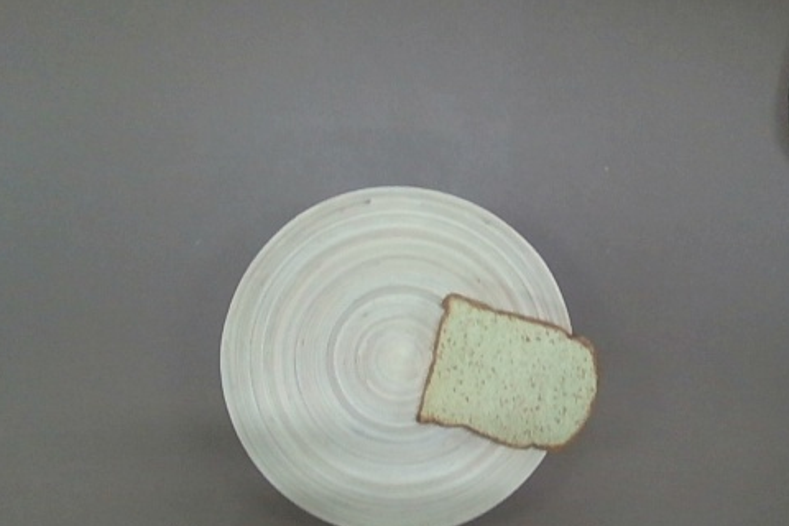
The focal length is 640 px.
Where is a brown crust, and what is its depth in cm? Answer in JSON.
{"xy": [421, 418], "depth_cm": 55.6}
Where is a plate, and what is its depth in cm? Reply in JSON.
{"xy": [334, 316], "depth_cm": 56.0}
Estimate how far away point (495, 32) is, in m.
0.56
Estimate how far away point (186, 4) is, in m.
0.55
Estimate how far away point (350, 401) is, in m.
0.57
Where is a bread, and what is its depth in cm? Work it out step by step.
Location: (513, 380)
Edges: (435, 357), (594, 399)
Apparent span = √((594 − 435)² + (399 − 357)²) = 164 px
Actual span ≈ 13.8 cm
Distance from the camera = focal length × actual span ÷ apparent span = 640 × 13.8 ÷ 164 = 53.9 cm
